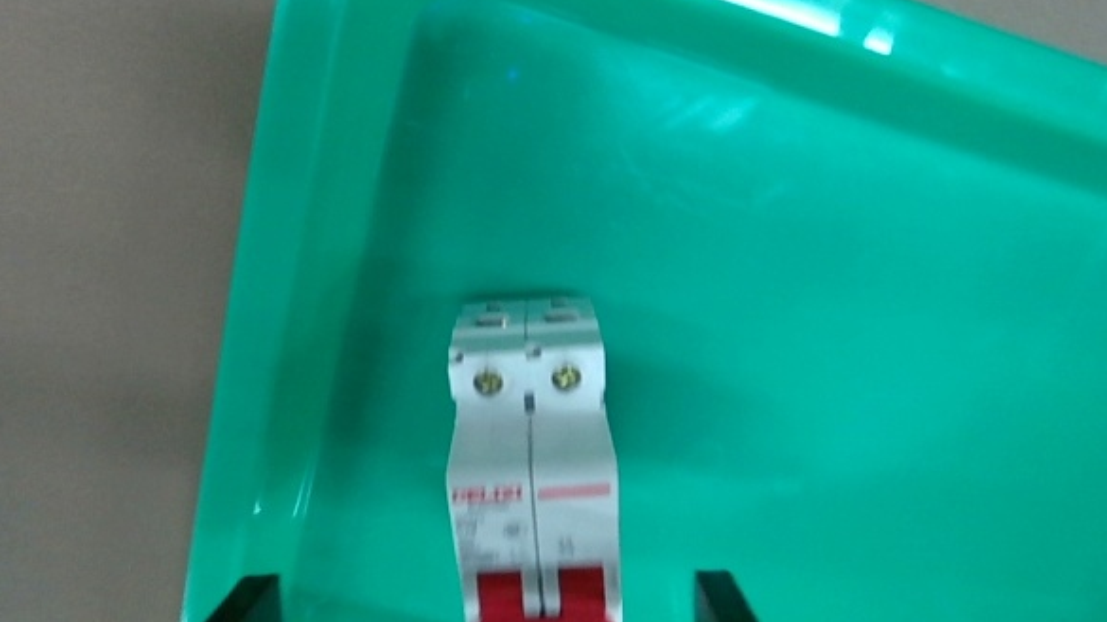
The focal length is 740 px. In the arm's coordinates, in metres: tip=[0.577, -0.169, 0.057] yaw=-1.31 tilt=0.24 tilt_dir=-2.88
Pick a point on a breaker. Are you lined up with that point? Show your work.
Breaker: pixel (532, 471)
Spot straight below the gripper: (488, 588)
Gap right in the image ~ 0.010 m
Gap up in the image ~ 0.030 m
Image right, in the arm's axes = (cos(yaw), sin(yaw)) = (cos(-1.31), sin(-1.31)) = (0.258, -0.966)
Image up, in the arm's axes = (-sin(yaw), cos(yaw)) = (0.966, 0.258)
Move = gap right * image right + gap up * image up = 0.010 * (0.258, -0.966) + 0.030 * (0.966, 0.258) = (0.032, -0.002) m
New position = tip + move = (0.577, -0.169) + (0.032, -0.002) = (0.609, -0.171) m
Length of the move = sqrt(0.032**2 + (-0.002)**2) = 0.032 m
Lined up (within 0.02 m)? 0.032 >= 0.02, so no
